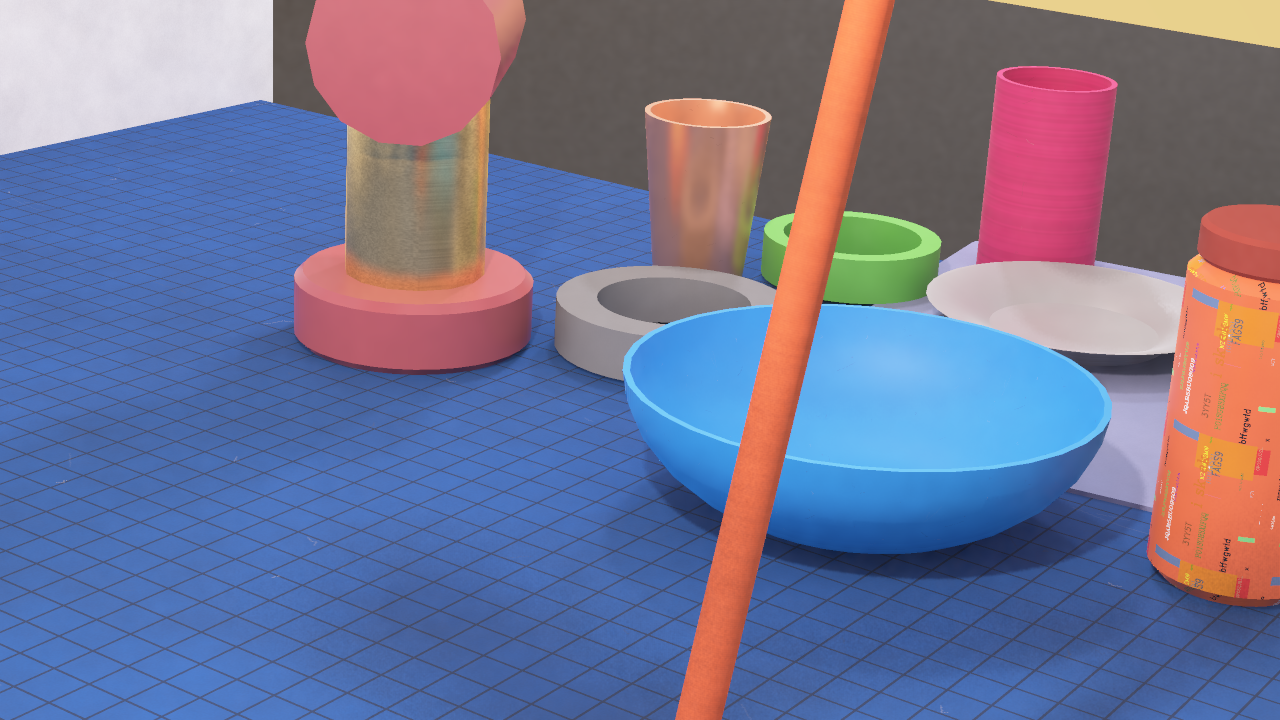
What's the camera's distance to the plate @ x=1066, y=308, in centimeters? Tell me briefly.
About 118.6cm from the camera.
What's the camera's distance to the bowl @ x=875, y=418, in centimeters? Tell me briefly.
About 98.7cm from the camera.
What's the camera's distance to the cup @ x=703, y=180, in centimeters? Tell me briefly.
About 115.6cm from the camera.
